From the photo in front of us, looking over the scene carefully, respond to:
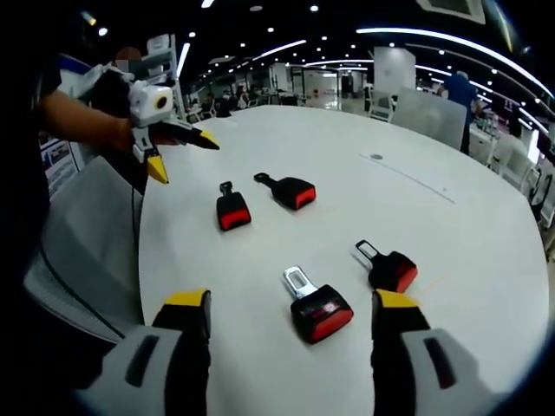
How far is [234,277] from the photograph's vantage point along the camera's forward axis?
207mm

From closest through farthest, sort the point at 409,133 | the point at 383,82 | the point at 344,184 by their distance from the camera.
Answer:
the point at 344,184
the point at 409,133
the point at 383,82

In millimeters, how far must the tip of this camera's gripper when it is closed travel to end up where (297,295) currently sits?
60

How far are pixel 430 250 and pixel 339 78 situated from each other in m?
6.561

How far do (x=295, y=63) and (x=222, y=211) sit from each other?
23.517 feet

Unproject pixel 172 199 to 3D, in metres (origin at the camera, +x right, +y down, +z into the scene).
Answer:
(-0.261, -0.030, 0.367)

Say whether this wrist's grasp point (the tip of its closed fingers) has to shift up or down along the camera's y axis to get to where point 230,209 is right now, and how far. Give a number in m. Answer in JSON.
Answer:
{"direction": "up", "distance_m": 0.067}

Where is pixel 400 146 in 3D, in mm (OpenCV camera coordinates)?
(413, -239, 528)

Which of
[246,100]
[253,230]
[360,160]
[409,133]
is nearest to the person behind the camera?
[253,230]

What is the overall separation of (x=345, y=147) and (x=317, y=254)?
1.329 ft

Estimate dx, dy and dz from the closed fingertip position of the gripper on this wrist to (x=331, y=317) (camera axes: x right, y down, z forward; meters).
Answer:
(0.037, 0.029, 0.011)

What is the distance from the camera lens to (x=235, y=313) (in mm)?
171

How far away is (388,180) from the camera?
0.349 meters

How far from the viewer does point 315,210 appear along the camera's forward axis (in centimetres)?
29.3

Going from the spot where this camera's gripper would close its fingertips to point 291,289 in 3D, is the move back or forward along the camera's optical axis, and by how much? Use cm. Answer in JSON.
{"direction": "forward", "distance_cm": 6.3}

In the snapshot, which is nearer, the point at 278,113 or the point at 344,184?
the point at 344,184

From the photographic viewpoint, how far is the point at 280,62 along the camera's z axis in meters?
4.938

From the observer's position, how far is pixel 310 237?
249 mm

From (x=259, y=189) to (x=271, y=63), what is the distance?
7.027 metres

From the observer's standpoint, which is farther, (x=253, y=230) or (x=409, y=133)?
(x=409, y=133)

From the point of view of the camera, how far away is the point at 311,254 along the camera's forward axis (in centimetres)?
22.6

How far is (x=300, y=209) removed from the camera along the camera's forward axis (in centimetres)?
29.7

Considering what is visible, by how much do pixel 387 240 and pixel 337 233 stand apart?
0.074 metres

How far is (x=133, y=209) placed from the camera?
1.150 feet

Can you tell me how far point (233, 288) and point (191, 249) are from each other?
101mm

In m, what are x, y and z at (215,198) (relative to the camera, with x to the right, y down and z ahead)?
(-0.138, -0.030, 0.348)

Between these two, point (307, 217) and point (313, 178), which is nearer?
point (307, 217)
